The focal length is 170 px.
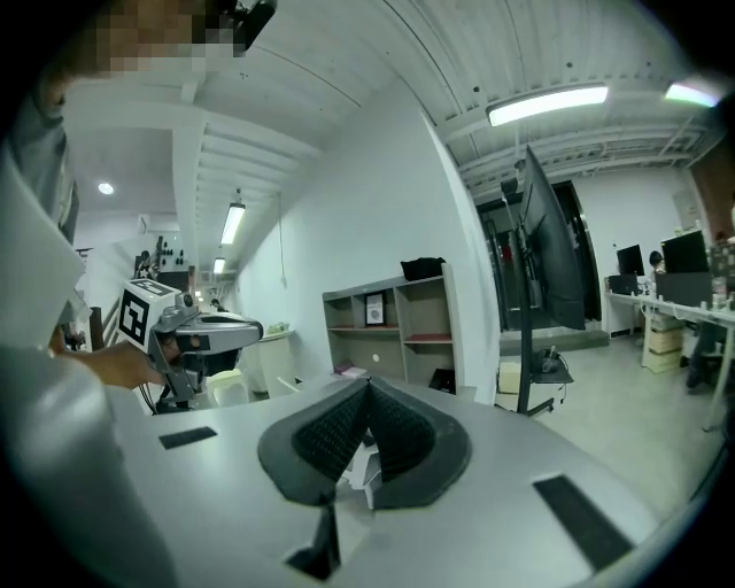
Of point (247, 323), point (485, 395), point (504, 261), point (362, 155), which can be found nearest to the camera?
point (247, 323)

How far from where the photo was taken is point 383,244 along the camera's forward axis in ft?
3.375

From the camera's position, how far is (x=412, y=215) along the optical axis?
89.1 cm

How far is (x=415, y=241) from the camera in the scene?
89.5 cm

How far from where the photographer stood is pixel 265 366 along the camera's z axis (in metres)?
1.385

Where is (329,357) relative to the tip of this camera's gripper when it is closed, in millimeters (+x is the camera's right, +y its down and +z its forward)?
(-357, 523, 1362)

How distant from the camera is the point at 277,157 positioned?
1.517m

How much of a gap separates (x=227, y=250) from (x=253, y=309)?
63.51 inches

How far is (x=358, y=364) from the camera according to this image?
1.240 meters

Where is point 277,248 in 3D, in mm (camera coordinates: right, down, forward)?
(-1219, -585, 2092)

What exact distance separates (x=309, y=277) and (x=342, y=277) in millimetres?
483

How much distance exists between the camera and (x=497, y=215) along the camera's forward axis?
2.748 meters

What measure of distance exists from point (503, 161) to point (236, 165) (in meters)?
3.201

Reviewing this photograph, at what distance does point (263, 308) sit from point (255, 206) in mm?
1628

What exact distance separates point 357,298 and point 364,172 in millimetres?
885

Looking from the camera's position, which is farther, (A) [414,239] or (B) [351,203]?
(B) [351,203]

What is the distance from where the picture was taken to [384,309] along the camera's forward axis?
104.0 cm

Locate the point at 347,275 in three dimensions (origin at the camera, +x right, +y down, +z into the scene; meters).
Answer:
(-0.164, -0.130, 1.246)

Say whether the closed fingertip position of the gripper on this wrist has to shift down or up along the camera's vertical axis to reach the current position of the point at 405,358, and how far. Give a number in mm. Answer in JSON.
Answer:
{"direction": "down", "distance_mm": 281}

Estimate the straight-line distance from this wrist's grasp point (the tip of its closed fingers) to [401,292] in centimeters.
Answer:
80.0

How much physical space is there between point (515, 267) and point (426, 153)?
0.848 m

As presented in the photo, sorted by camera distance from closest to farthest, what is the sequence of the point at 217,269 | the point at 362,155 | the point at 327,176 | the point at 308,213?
the point at 362,155
the point at 327,176
the point at 308,213
the point at 217,269

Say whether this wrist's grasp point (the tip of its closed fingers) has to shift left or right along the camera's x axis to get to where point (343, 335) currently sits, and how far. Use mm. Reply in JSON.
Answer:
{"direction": "left", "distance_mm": 195}

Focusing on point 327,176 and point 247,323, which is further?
point 327,176

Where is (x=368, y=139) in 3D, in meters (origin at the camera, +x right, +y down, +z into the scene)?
(-0.014, -1.145, 1.046)

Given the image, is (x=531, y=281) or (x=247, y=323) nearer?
(x=247, y=323)

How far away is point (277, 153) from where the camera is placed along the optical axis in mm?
1461
